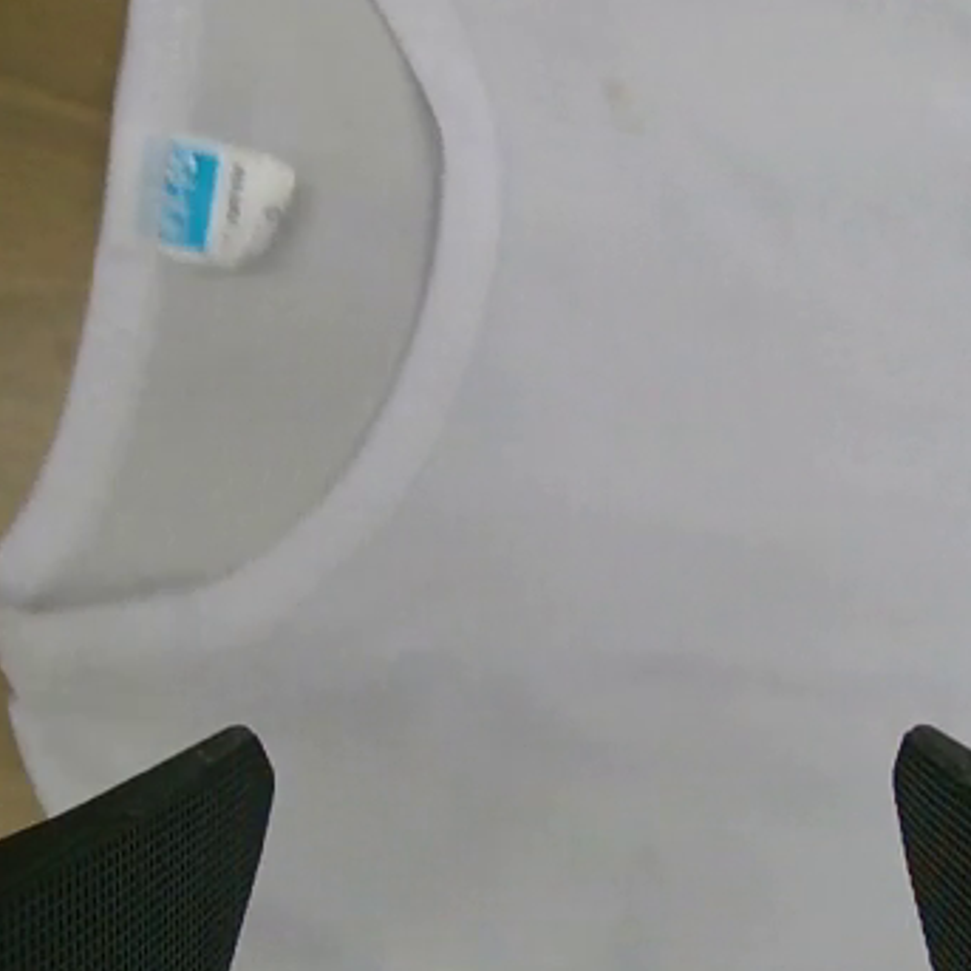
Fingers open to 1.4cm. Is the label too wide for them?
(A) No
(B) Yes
(B) Yes

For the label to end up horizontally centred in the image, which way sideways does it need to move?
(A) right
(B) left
(A) right

